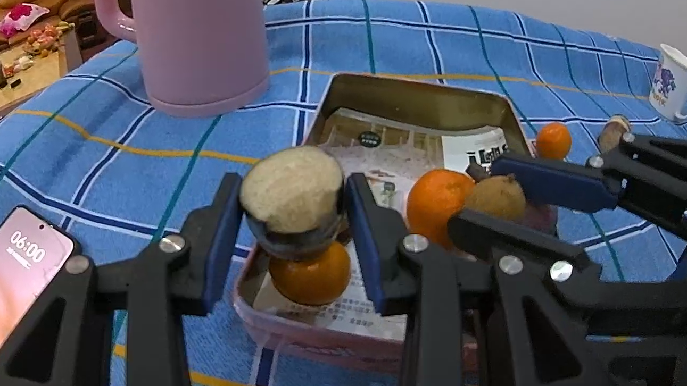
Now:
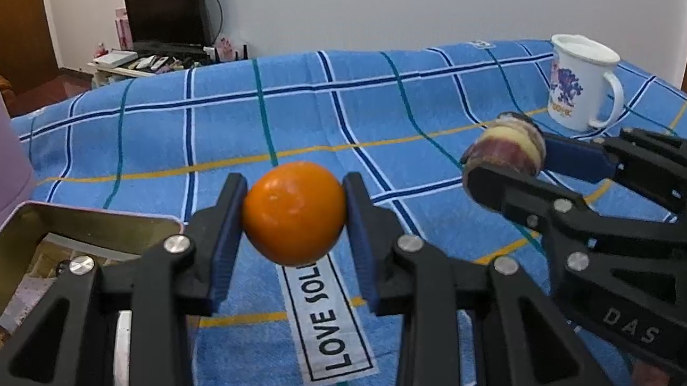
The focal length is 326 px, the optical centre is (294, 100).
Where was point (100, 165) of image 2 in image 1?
[349, 63]
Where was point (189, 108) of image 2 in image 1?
[429, 30]
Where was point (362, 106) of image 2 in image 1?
[544, 59]
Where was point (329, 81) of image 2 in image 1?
[523, 35]
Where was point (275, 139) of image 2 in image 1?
[495, 67]
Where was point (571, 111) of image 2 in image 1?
[665, 102]
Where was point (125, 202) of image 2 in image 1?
hidden
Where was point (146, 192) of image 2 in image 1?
hidden
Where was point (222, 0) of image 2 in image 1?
out of view
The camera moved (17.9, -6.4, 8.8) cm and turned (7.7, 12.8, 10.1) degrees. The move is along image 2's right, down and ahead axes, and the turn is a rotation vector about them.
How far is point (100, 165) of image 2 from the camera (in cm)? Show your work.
Match in image 1: (349, 63)
Lens distortion: too large to triangulate
Depth by eye ≈ 29.2 cm
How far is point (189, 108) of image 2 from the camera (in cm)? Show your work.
Match in image 1: (429, 30)
Lens distortion: too large to triangulate
Depth by eye ≈ 33.1 cm
